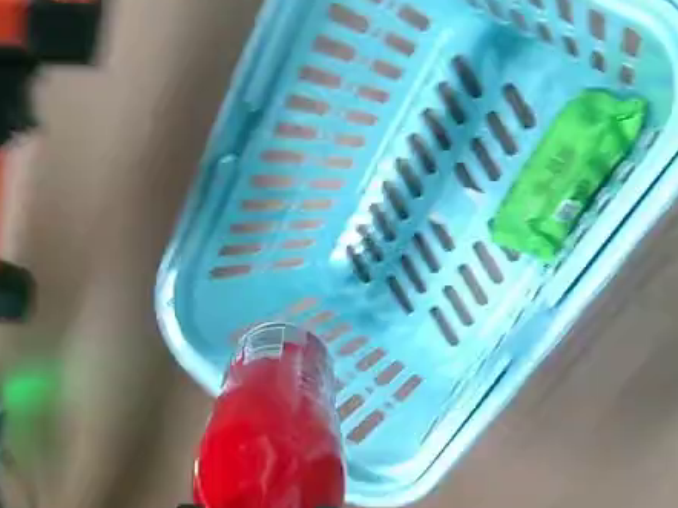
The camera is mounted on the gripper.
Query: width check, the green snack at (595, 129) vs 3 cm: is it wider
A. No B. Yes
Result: B. Yes
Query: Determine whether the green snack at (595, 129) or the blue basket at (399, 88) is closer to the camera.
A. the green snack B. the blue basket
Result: A. the green snack
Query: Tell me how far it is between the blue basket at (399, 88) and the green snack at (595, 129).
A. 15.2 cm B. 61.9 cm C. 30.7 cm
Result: A. 15.2 cm
